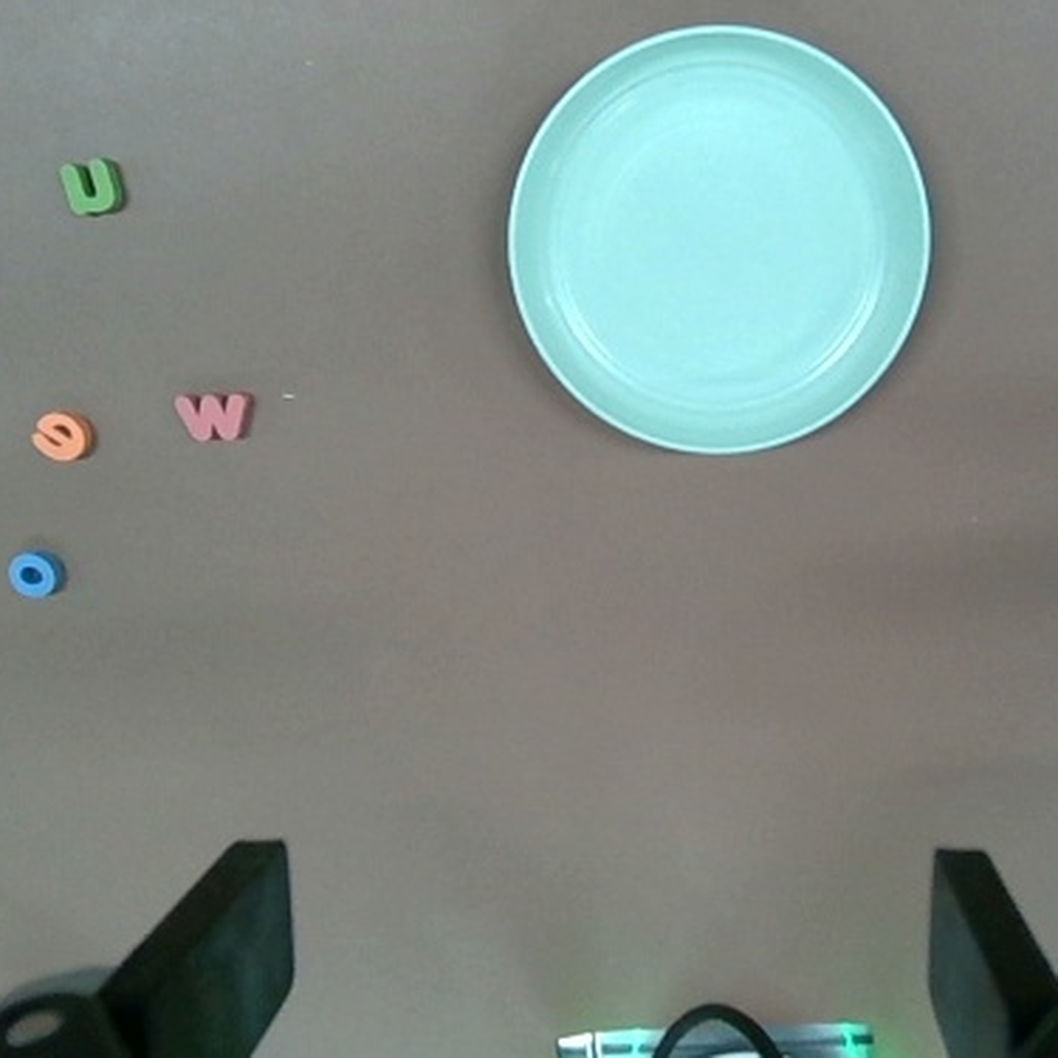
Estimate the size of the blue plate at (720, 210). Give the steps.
Real size: about 19.9 cm
Opposite edges: (570, 390), (869, 90)
Size in the image = sqrt((869 - 570)^2 + (390 - 90)^2) = 424 px
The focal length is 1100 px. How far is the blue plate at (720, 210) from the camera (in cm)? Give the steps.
Depth = focal length * real size / size in the image = 1100 * 19.9 / 424 = 51.6 cm
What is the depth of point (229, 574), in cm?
59.2
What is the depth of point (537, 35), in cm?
51.2
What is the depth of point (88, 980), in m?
0.665
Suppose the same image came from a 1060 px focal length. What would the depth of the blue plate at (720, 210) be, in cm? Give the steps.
Depth = focal length * real size / size in the image = 1060 * 19.9 / 424 = 49.8 cm
